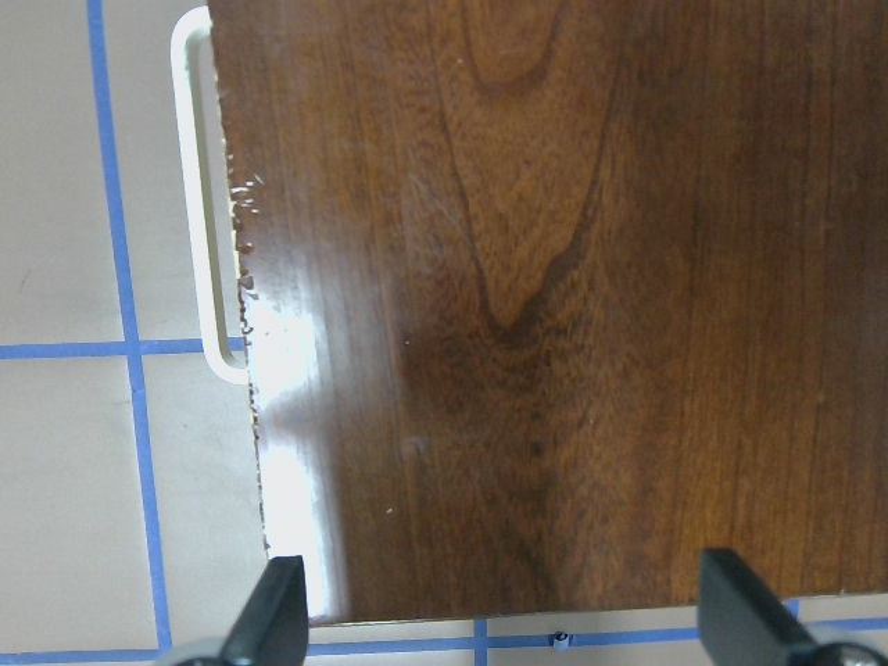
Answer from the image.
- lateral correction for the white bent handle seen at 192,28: left
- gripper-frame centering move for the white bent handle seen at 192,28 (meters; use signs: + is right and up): (-0.124, 0.176)
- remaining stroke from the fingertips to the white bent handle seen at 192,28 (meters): 0.138
